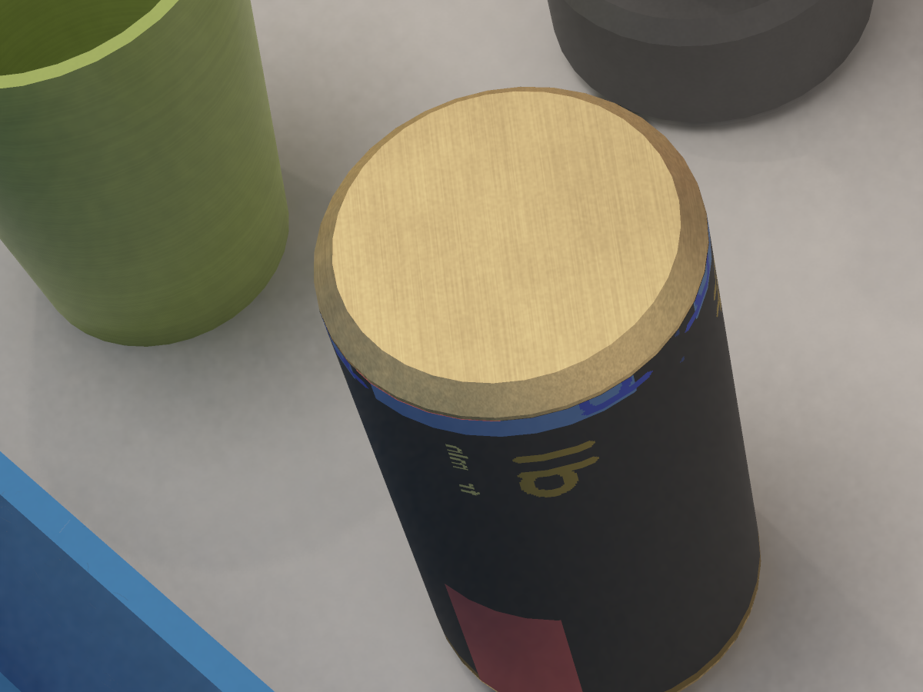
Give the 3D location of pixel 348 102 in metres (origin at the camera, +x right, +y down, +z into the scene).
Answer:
(-0.026, -0.055, 0.635)

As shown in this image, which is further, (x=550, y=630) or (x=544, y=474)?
(x=550, y=630)

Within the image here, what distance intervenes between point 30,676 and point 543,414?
13.8cm

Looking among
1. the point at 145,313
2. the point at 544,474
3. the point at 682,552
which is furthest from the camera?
the point at 145,313

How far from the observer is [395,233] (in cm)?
46.2

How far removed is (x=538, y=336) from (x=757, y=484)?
0.430 ft

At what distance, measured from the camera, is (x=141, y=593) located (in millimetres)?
378

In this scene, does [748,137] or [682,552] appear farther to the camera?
[748,137]

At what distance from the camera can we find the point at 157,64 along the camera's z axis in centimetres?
52.3

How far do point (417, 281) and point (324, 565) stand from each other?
0.426 feet

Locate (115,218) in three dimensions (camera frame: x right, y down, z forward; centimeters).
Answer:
(-6.9, -2.5, 55.8)

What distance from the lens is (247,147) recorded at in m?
0.57

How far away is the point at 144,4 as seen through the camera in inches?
23.69

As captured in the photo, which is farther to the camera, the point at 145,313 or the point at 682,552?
the point at 145,313

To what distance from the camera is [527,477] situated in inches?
18.14

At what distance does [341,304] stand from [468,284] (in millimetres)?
21

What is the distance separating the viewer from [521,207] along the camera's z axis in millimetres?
461

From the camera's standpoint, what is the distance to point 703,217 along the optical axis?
45.8 cm

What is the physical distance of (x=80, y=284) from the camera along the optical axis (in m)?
0.58

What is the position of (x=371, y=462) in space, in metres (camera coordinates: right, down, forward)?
(-0.019, 0.024, 0.583)

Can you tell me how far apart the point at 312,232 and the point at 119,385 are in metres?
0.06

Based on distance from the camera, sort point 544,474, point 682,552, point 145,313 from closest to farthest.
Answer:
point 544,474, point 682,552, point 145,313
